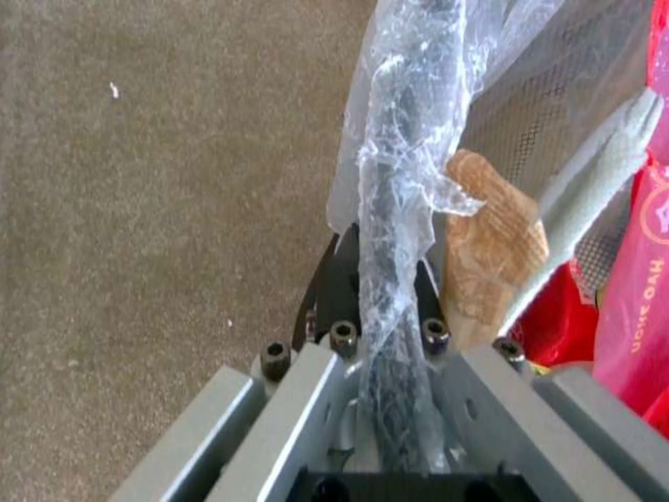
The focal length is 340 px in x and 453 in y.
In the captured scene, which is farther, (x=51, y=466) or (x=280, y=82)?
(x=280, y=82)

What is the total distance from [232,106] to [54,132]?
0.18 meters

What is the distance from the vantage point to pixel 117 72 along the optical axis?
0.38 meters

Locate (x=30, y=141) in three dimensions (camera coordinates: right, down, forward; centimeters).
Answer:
(-29.5, -8.1, 32.6)

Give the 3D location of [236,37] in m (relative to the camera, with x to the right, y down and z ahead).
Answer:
(-0.128, -0.214, 0.445)

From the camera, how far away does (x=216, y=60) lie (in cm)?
42.4

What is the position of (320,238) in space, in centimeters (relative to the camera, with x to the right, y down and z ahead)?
(-1.5, -1.3, 39.2)

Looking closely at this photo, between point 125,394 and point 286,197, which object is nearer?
point 125,394

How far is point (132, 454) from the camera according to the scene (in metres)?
0.28

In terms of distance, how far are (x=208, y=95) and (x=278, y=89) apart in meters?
0.09

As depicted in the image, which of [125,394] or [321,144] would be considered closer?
[125,394]

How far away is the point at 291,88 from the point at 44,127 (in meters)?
0.27

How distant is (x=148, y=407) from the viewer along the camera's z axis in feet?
0.95

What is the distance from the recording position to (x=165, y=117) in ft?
1.24

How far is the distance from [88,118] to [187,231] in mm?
139

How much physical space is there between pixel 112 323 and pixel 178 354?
0.06 m

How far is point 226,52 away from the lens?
432 millimetres

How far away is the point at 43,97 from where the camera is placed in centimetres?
34.3

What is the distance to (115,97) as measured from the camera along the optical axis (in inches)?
14.43

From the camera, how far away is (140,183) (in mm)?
346

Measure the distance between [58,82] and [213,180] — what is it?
17.6cm
